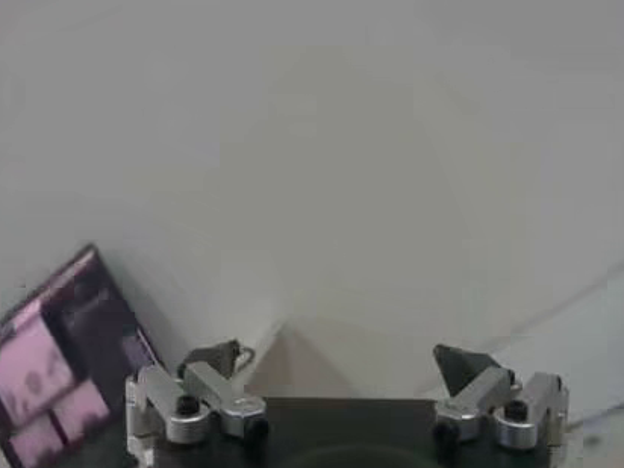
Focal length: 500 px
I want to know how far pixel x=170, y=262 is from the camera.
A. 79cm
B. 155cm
A
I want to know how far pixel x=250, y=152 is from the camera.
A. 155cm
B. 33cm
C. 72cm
C
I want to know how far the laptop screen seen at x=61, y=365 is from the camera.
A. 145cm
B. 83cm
B
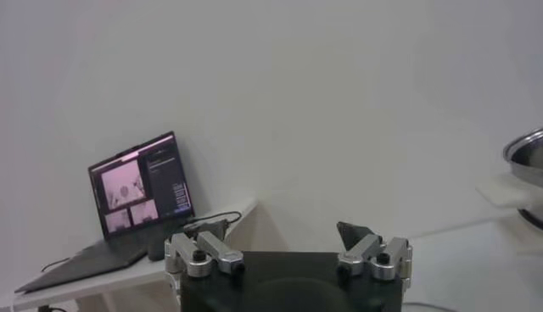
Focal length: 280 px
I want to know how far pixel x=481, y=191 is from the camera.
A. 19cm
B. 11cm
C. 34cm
C
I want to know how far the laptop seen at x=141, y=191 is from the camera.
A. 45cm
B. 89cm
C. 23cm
B
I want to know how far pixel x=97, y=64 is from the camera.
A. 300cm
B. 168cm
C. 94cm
C
